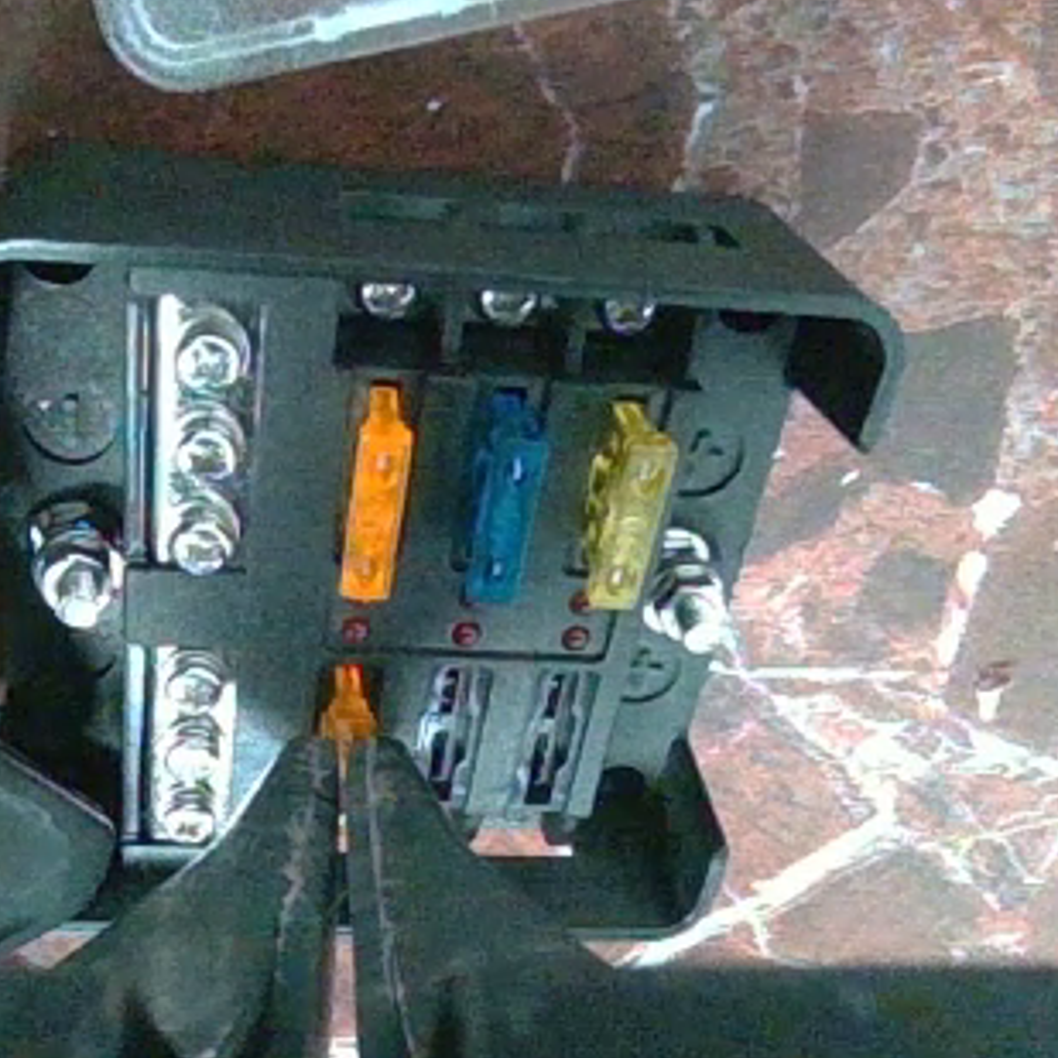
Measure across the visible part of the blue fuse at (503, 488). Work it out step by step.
Physical span ~ 2.1 cm
Opposite edges: (488, 603), (516, 393)
Apparent span = sqrt((516 - 488)**2 + (603 - 393)**2) = 212 px
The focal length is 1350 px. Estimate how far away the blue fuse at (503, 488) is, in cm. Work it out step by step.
Distance = focal length * physical span / apparent span = 1350 * 2.1 / 212 = 13.4 cm
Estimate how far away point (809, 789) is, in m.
0.200
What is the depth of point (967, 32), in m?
0.140
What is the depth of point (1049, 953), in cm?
22.6
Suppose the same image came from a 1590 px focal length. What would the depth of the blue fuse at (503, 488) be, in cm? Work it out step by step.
Distance = focal length * physical span / apparent span = 1590 * 2.1 / 212 = 15.8 cm
